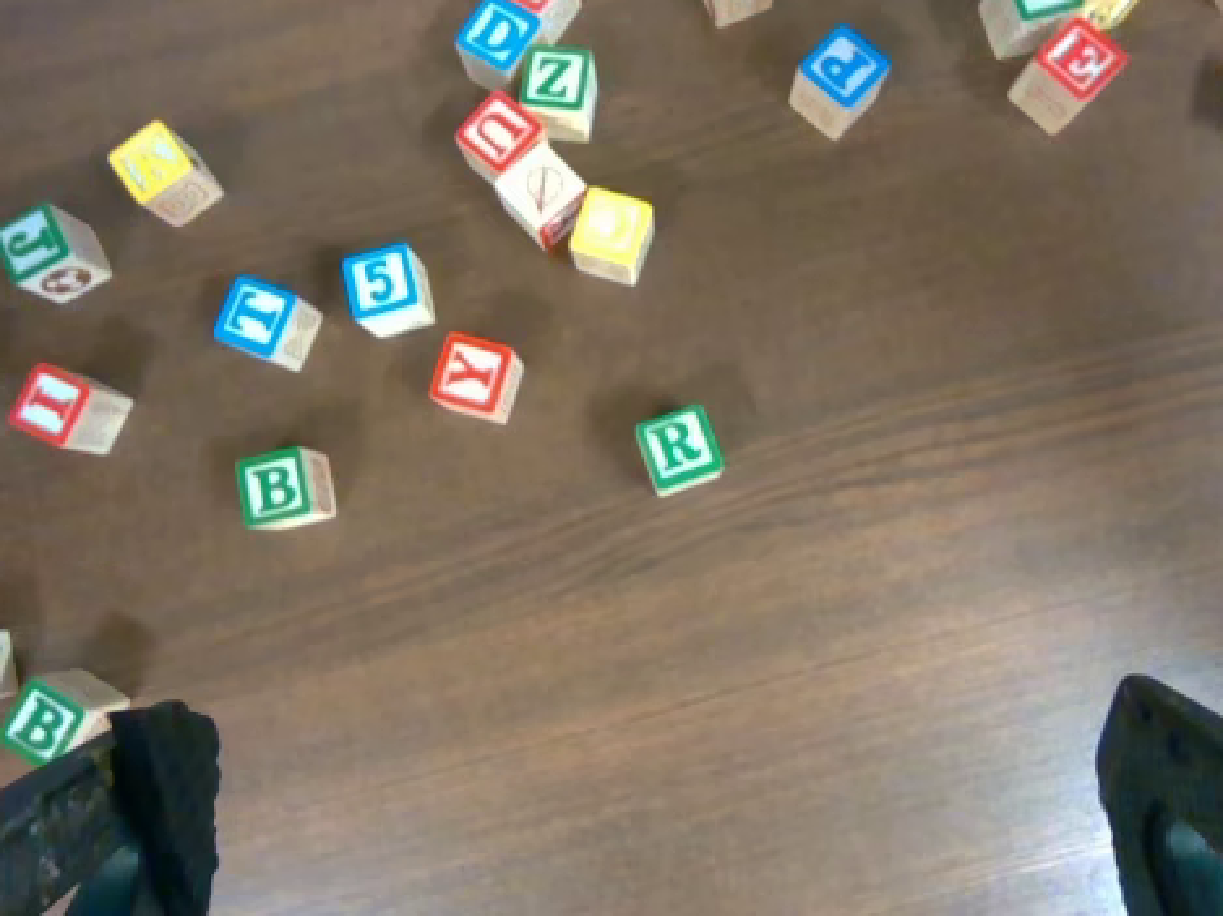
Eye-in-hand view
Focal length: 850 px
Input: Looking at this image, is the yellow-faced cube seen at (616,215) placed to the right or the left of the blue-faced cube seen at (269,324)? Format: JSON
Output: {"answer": "right"}
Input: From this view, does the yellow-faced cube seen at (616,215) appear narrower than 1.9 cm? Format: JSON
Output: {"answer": false}
